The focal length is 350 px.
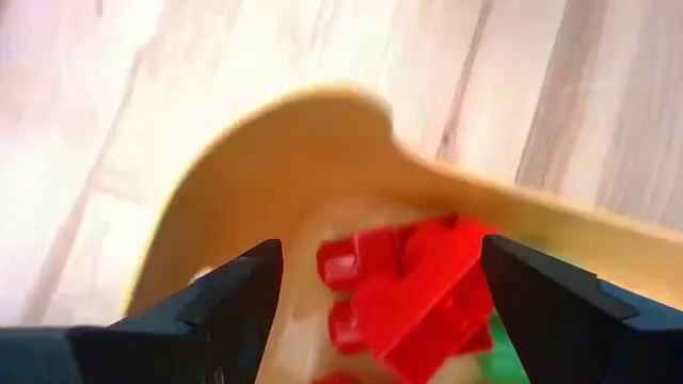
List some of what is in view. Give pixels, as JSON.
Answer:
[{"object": "red studded brick", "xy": [411, 288]}]

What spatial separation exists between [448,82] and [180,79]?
15.8 cm

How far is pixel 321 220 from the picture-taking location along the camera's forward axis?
0.644 feet

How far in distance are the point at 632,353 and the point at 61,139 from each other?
0.267 m

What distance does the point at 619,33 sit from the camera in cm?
20.2

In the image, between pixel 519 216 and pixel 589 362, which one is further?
pixel 519 216

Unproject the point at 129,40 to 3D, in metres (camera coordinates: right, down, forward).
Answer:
(-0.129, -0.094, 0.206)

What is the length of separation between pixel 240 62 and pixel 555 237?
20.0cm

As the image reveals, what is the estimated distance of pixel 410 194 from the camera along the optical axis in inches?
6.98

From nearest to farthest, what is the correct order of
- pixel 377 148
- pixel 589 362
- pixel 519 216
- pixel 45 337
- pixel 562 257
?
pixel 45 337 < pixel 589 362 < pixel 377 148 < pixel 519 216 < pixel 562 257

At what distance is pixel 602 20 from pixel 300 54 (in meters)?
0.180

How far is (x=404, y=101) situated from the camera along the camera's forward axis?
201 mm

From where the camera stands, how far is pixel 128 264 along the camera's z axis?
198 mm

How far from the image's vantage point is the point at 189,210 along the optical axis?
0.089 metres

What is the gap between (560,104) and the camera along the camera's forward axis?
200mm

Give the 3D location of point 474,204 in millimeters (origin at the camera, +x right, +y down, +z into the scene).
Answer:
(58, 4, 155)

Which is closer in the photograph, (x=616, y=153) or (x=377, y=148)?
(x=377, y=148)

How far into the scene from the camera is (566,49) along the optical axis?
0.662 feet
